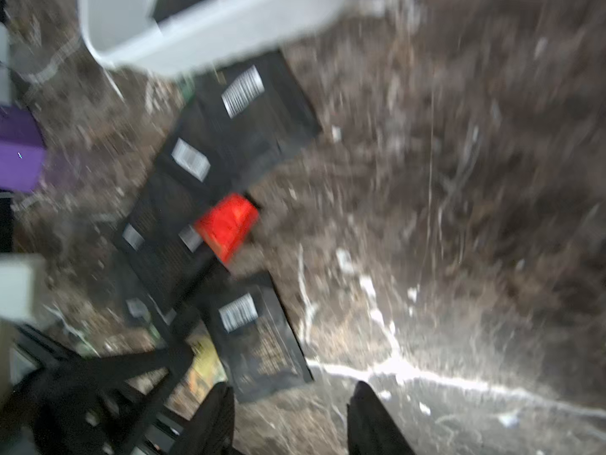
Input: Roughly how far is the marble tabletop @ (499,189) from the point at (281,11) in the actual scene? (in centimetres) Just the number.
Output: 15.4
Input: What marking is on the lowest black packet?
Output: A white barcode-like label
Input: Determine whether the marble tabletop @ (499,189) is located at a distance greater than 8 cm from the camera. Reply YES or NO.
Output: YES
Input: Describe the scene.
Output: Several flat black packets with white labels lie on a brown marble-look surface, with a small red object among them. Part of a white container shows at the top and a purple object sits at the left edge. Dark gripper parts are visible along the bottom.
Input: Compute the depth of the point at (537,188) in camera coordinates. (in centimetres) Just the number.
Output: 15.4
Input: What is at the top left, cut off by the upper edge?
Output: It is part of a white container with something dark inside.
